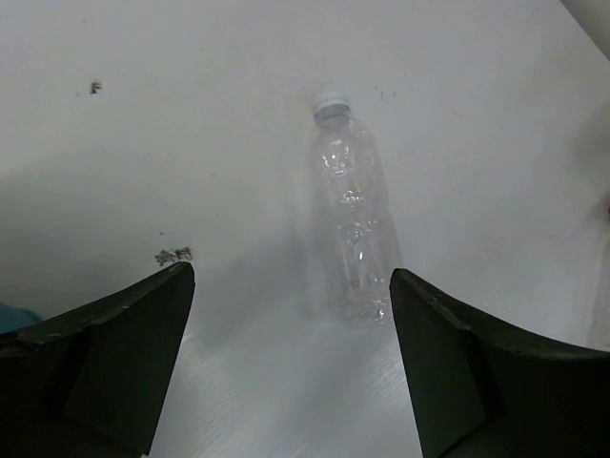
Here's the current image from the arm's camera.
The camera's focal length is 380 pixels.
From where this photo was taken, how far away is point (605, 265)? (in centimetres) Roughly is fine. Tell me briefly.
Point (605, 265) sits 40 centimetres from the camera.
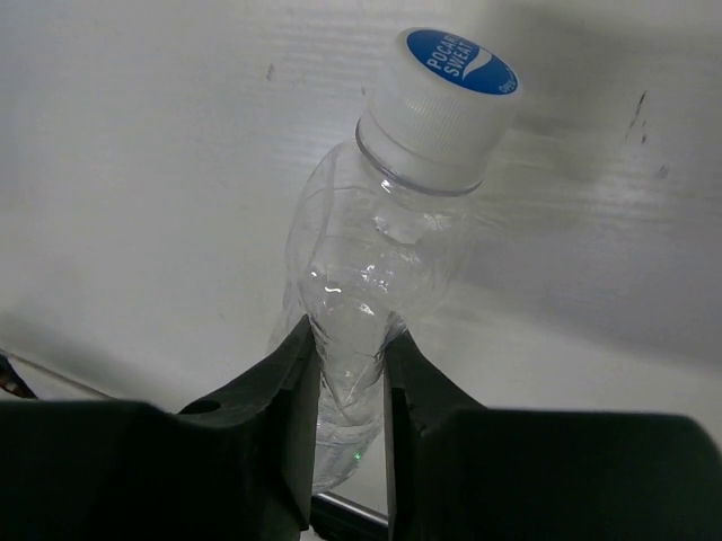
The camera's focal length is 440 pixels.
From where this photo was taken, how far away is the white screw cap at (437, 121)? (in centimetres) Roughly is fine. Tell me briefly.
The white screw cap at (437, 121) sits 11 centimetres from the camera.
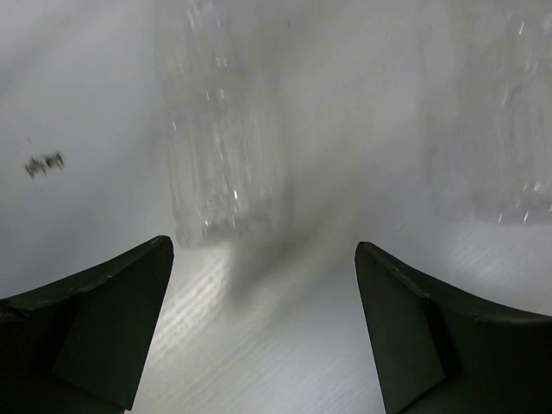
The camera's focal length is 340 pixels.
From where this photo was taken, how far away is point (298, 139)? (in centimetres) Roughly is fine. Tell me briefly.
Point (298, 139) sits 24 centimetres from the camera.
